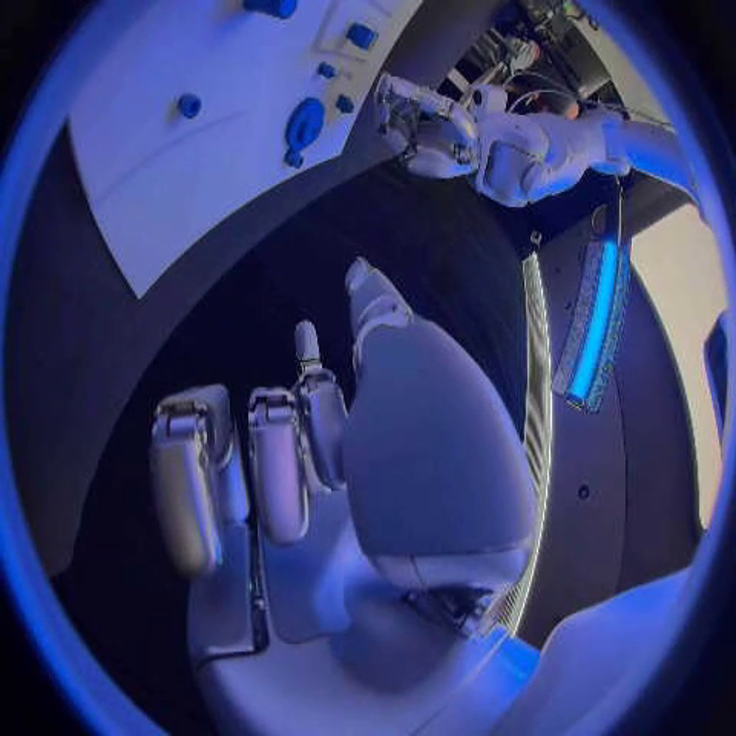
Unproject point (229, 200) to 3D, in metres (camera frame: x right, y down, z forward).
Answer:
(-0.159, -0.160, 0.186)

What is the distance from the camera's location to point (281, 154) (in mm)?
207

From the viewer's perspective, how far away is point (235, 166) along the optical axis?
0.158 meters

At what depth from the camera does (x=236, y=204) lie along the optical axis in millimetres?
205

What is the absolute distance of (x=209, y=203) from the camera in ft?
0.527

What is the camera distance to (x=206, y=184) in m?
0.140

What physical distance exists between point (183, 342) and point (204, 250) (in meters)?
0.120

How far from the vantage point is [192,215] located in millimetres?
149

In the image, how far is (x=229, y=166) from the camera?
0.150m

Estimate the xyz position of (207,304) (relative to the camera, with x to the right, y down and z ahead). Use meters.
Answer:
(-0.252, -0.082, 0.277)

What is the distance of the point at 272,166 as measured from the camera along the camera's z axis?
0.210m

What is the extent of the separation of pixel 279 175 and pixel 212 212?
11.6 centimetres

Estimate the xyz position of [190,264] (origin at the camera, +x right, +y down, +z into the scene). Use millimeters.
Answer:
(-221, -107, 201)

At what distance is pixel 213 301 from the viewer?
0.283 m

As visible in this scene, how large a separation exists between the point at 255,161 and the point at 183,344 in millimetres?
234
